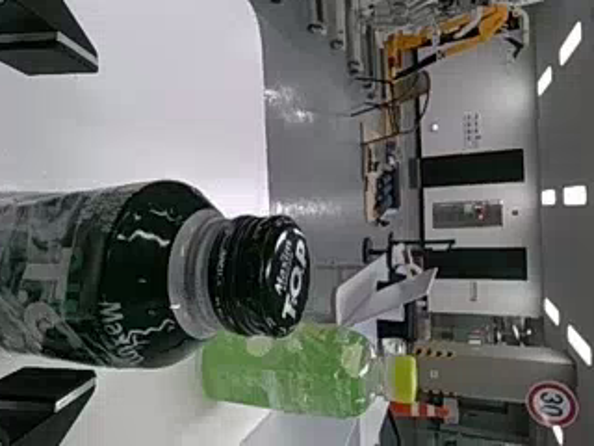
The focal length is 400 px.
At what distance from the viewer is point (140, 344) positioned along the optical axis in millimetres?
120

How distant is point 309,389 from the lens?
264 millimetres

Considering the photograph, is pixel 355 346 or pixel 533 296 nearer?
pixel 355 346

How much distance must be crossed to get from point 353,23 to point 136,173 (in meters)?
4.14

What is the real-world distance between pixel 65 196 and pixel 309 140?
3057mm

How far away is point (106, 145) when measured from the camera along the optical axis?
0.737ft

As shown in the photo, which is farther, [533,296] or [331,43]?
[533,296]

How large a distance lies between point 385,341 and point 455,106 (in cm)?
746.3

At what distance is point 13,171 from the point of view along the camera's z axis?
0.17m

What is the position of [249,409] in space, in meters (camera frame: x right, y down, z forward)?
(-0.044, 0.171, 0.367)

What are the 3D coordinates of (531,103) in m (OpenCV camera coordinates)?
(4.309, -2.205, 7.378)

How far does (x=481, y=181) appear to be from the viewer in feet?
25.63

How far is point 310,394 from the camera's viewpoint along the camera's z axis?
264 millimetres

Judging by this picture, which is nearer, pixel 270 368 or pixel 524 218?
pixel 270 368

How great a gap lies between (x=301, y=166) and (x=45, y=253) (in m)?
2.86

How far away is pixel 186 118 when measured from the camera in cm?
29.5

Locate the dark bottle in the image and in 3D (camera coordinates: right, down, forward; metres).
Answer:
(106, 274), at (-0.054, 0.015, 0.113)

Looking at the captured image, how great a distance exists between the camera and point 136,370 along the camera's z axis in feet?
0.79
